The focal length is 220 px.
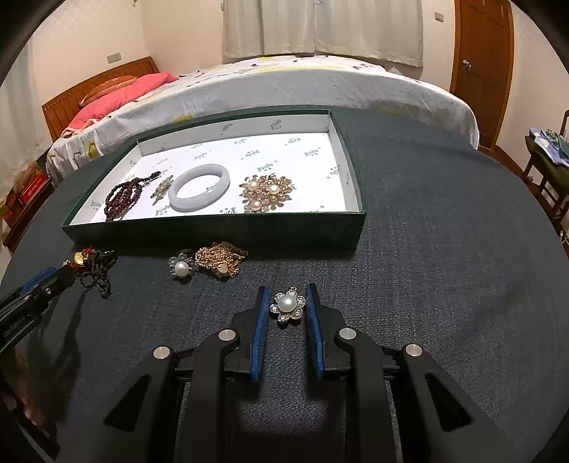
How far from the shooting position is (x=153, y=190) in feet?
0.740

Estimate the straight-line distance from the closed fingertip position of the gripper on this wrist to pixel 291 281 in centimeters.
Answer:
1.3

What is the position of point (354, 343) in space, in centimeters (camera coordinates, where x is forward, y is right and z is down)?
(7.0, 2.4, 3.7)

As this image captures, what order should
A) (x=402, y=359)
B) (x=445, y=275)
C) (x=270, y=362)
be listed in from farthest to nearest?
(x=445, y=275), (x=270, y=362), (x=402, y=359)

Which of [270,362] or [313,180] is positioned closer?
[270,362]

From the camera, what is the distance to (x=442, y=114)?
1.265 ft

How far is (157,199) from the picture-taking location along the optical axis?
0.211 meters

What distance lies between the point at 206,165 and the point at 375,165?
0.626 ft

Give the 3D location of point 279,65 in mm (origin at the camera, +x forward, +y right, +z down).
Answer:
(586, -28, -606)

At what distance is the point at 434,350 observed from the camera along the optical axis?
9.7cm

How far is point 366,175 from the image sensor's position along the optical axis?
0.687ft

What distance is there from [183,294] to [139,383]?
96 mm

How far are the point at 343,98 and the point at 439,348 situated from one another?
1.704 feet

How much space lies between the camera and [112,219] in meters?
0.195

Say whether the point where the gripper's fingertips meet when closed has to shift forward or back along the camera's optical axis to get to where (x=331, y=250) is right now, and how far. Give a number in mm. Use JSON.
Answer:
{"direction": "forward", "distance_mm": 23}

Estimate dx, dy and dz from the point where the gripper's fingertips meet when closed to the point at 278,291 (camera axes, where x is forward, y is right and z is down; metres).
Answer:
(0.005, -0.007, -0.004)

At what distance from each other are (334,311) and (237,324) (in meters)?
0.043

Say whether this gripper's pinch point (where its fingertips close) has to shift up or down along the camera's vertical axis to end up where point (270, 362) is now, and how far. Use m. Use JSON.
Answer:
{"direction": "down", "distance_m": 0.031}

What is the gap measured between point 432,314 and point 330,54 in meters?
1.903

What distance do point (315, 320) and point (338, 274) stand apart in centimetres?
5.8

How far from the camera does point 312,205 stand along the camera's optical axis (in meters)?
0.182

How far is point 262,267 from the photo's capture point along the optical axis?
0.148 meters

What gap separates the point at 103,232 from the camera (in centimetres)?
15.2

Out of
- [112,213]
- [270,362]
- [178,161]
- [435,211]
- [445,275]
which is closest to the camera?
[270,362]

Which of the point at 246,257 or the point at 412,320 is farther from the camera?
the point at 246,257

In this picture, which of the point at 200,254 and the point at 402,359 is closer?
the point at 402,359

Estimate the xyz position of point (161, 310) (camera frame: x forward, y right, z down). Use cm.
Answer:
(12.9, -8.8, 4.9)
